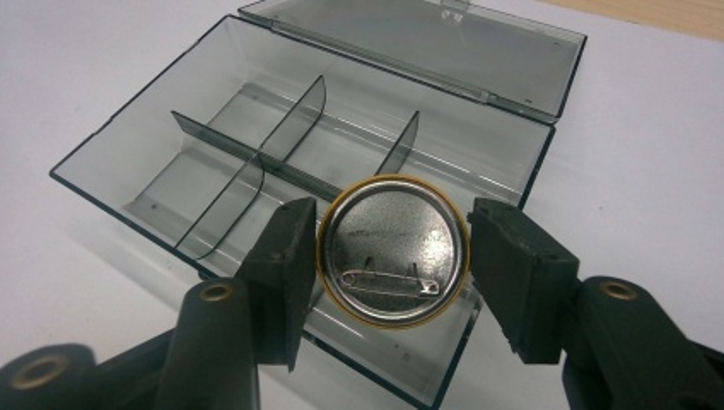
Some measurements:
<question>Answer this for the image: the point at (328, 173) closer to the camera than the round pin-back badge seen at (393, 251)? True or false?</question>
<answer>false</answer>
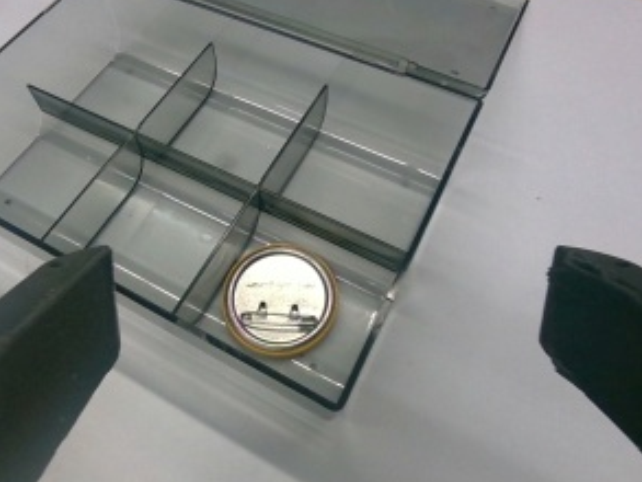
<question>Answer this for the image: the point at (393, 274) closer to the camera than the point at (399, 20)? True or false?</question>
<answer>true</answer>
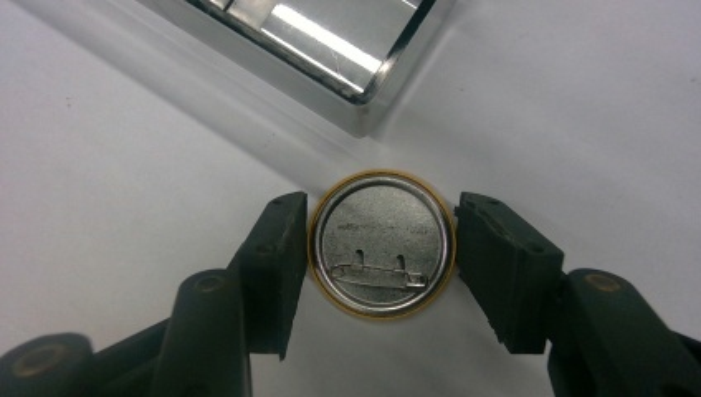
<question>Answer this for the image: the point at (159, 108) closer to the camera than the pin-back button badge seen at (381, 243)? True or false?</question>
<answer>false</answer>
